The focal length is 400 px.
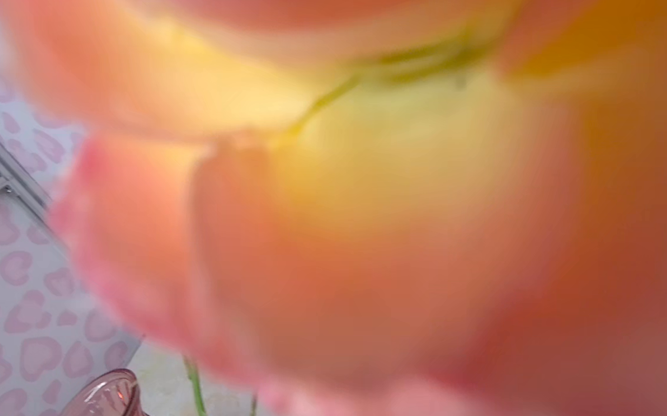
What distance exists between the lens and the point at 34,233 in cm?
78.1

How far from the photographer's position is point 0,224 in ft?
2.410

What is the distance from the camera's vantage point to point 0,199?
74.0cm

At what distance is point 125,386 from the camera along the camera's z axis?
17.23 inches

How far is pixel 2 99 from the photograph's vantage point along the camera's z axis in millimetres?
663

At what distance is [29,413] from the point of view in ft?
2.402

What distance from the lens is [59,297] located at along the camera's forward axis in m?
0.804

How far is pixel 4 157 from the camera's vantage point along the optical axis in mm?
727
